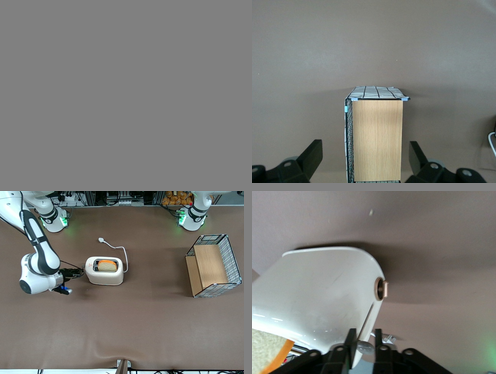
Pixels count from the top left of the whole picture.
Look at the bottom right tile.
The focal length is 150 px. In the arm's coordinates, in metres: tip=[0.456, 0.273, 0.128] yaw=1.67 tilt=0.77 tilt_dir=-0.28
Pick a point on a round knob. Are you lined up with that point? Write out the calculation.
Round knob: pixel (381, 289)
Where the gripper would land if it went straight down: (397, 256)
Gap right in the picture ≈ -0.012 m
Gap up in the picture ≈ -0.038 m
Picture right, in the arm's axes = (cos(yaw), sin(yaw)) = (cos(1.67), sin(1.67)) = (-0.099, 0.995)
Picture up, in the arm's axes = (-sin(yaw), cos(yaw)) = (-0.995, -0.099)
Move = gap right × picture right + gap up × picture up = -0.012 × (-0.099, 0.995) + (-0.038) × (-0.995, -0.099) = (0.039, -0.008) m
New position = tip + move = (0.456, 0.273) + (0.039, -0.008) = (0.495, 0.265) m
Distance to move = √(0.039² + (-0.008)²) = 0.040 m
Lined up (within 0.02 m)? 0.040 ≥ 0.02, so no
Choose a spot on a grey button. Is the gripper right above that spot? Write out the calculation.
Grey button: pixel (365, 347)
Where the gripper would land if it went straight down: (397, 256)
Gap right in the picture ≈ -0.001 m
Gap up in the picture ≈ -0.028 m
Picture right, in the arm's axes = (cos(yaw), sin(yaw)) = (cos(1.67), sin(1.67)) = (-0.099, 0.995)
Picture up, in the arm's axes = (-sin(yaw), cos(yaw)) = (-0.995, -0.099)
Move = gap right × picture right + gap up × picture up = -0.001 × (-0.099, 0.995) + (-0.028) × (-0.995, -0.099) = (0.028, 0.002) m
New position = tip + move = (0.456, 0.273) + (0.028, 0.002) = (0.484, 0.275) m
Distance to move = √(0.028² + 0.002²) = 0.028 m
Lined up (within 0.02 m)? 0.028 ≥ 0.02, so no
